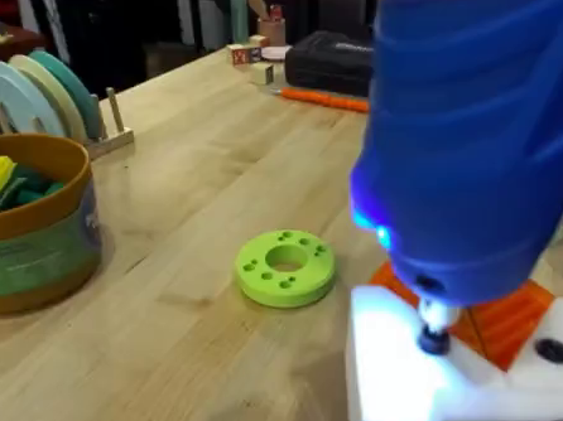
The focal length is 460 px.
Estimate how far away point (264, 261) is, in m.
0.402
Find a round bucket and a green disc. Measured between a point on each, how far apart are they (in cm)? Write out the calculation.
Round bucket: pixel (14, 256), depth ≈ 32.9 cm
Green disc: pixel (287, 260), depth ≈ 42.5 cm
Gap in the image plane ≈ 18.6 cm
Depth gap = 42.5 - 32.9 = 9.6 cm
Distance = √(gap in the image plane² + depth gap²) = √(18.6² + 9.6²) = 20.9 cm
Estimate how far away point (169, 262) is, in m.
0.423
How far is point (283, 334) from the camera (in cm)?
36.2
